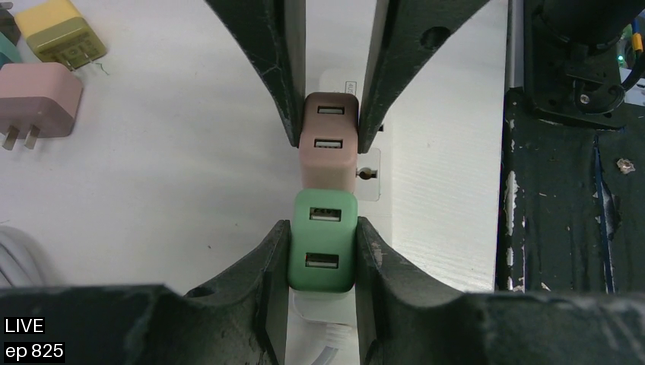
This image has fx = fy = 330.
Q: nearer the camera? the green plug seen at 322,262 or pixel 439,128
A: From the camera's viewpoint, the closer of the green plug seen at 322,262 and pixel 439,128 is the green plug seen at 322,262.
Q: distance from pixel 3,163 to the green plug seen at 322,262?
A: Going straight from pixel 3,163 to the green plug seen at 322,262 covers 23.8cm.
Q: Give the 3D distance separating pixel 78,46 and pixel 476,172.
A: Taking depth into account, pixel 78,46 and pixel 476,172 are 30.2cm apart.
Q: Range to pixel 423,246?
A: The distance from the camera to pixel 423,246 is 20.4cm.
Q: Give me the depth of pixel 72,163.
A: The camera is separated from pixel 72,163 by 21.8cm.
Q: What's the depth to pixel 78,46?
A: In camera coordinates, pixel 78,46 has a depth of 24.0cm.
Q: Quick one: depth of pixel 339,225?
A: The depth of pixel 339,225 is 12.6cm.
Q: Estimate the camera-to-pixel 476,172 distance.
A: From the lens, pixel 476,172 is about 22.7cm away.
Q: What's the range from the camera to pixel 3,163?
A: Seen from the camera, pixel 3,163 lies at a depth of 21.7cm.
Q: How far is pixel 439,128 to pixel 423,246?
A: As the crow flies, pixel 439,128 to pixel 423,246 is 9.1cm.
